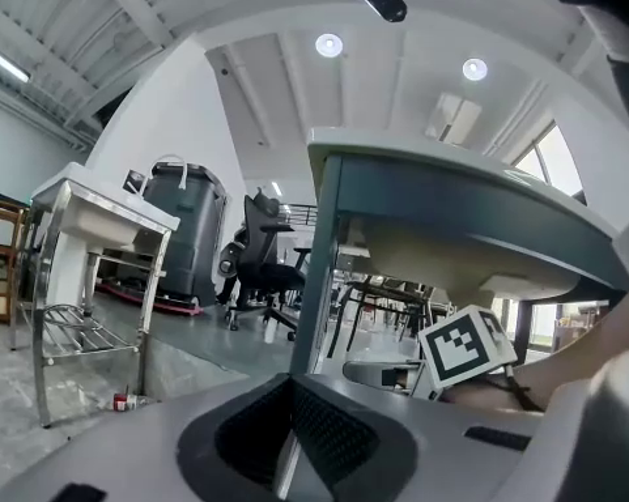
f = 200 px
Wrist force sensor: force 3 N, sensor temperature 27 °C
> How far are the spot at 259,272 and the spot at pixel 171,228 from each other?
Best guess: 628 mm.
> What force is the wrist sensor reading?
3 N
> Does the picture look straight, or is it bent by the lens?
Strongly bent, like a fisheye view
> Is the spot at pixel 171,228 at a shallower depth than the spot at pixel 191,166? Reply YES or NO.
YES
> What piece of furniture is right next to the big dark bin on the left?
A metal-legged sink stand
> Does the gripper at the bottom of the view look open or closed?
I can't tell for sure, because the fingertips aren't clearly visible.
